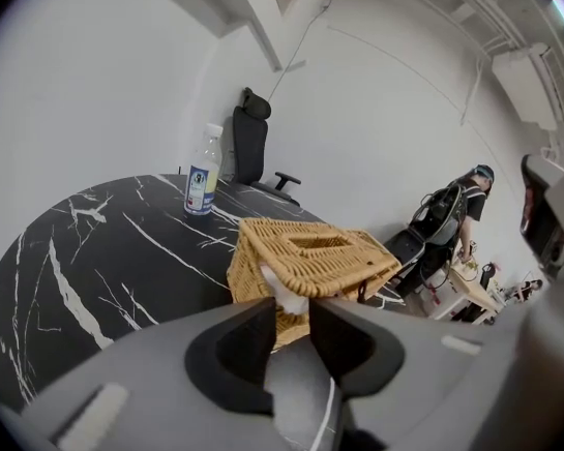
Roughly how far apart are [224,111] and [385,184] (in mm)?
1494

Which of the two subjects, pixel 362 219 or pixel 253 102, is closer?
pixel 253 102

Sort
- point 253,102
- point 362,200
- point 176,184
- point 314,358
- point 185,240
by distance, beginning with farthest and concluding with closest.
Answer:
point 362,200
point 253,102
point 176,184
point 185,240
point 314,358

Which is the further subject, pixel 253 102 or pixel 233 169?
pixel 233 169

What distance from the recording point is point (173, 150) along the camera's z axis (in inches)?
26.71

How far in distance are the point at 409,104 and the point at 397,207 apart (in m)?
1.017

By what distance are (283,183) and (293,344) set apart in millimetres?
1280

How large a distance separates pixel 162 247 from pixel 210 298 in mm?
109

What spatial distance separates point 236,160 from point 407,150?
59.67 inches

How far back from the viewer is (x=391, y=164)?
1230 mm

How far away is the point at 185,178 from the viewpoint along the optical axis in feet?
1.331

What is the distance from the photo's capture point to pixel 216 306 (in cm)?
17.1

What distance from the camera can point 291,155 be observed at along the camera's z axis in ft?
4.522

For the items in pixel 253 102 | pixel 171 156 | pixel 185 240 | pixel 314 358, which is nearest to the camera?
pixel 314 358

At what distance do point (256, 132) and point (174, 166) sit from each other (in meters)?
0.606

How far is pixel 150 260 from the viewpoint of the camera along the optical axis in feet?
0.576

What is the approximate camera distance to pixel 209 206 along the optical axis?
30.4 cm

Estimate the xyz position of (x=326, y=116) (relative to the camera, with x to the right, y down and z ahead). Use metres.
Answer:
(0.387, -0.956, 1.157)

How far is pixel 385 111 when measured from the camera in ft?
3.354

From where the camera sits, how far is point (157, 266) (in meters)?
0.174

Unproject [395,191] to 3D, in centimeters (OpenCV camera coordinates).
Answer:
(114.3, -33.4, 133.0)

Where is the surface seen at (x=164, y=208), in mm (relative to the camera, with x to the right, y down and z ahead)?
(-236, -33, 267)

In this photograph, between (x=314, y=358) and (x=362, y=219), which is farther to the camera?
(x=362, y=219)
